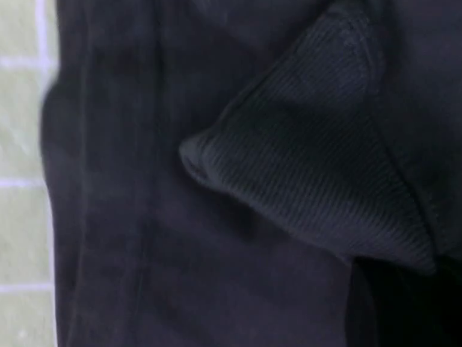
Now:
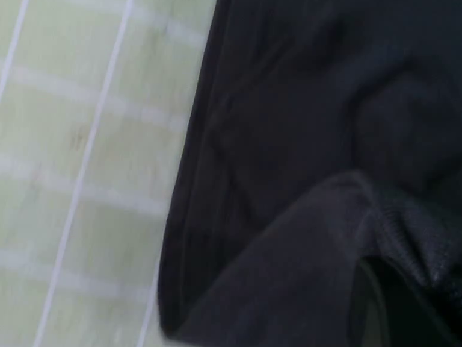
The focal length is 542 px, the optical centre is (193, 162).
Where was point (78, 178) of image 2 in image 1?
out of view
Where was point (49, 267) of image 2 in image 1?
out of view
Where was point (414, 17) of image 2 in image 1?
out of view
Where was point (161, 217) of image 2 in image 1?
[33, 208]
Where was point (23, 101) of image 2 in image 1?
out of view
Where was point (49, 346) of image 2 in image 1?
out of view
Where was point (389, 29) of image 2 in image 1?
out of view
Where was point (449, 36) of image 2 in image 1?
out of view
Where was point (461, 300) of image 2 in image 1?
on the gripper
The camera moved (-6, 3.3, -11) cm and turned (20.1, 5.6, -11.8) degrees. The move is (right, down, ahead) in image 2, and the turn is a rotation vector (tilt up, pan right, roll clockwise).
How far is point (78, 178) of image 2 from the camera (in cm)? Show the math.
Match in image 1: out of view, so can't triangulate
Depth by eye ≈ 25.5 cm
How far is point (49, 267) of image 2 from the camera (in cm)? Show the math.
Match in image 1: out of view, so can't triangulate
Depth by eye ≈ 25.5 cm
